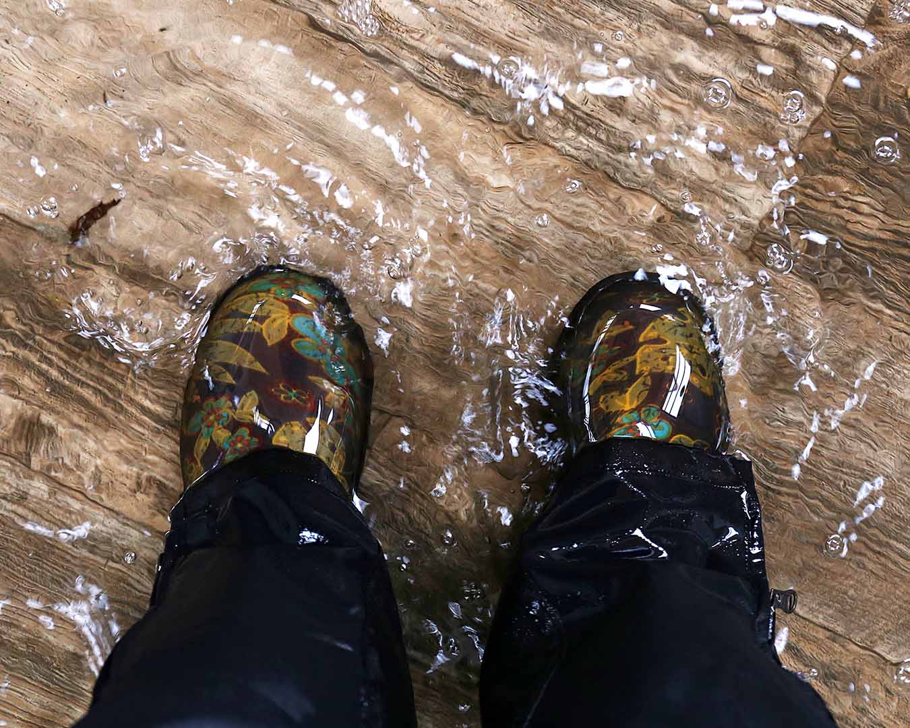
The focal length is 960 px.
The real-world width of the floral patterned boot near (278, 377) is close to 0.11 m.
The distance between the camera and the floral patterned boot near (278, 377) comes out to 0.55 m.
